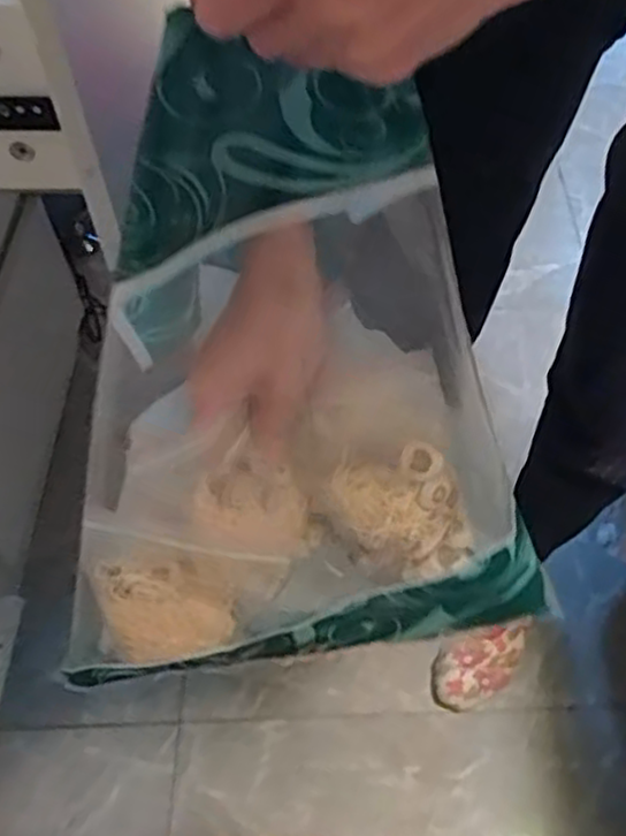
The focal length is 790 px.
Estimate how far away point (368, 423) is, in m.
0.376
